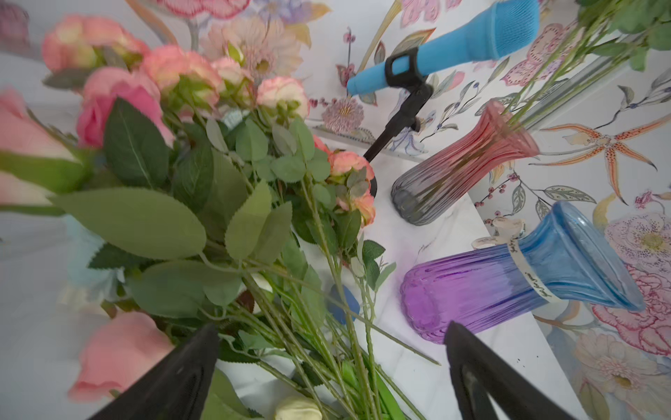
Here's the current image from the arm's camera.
Which of these two is further from the camera: the spot at (570,278), the spot at (237,60)?
The spot at (237,60) is the more distant one.
The spot at (519,212) — depth? [cm]
Maybe 62.6 centimetres.
Given the spot at (232,346) and the spot at (60,148), return the one closer to the camera.
The nearer one is the spot at (60,148).
Find the distance between the spot at (446,72) and the spot at (570,278). [cm]
About 37.7 centimetres apart.
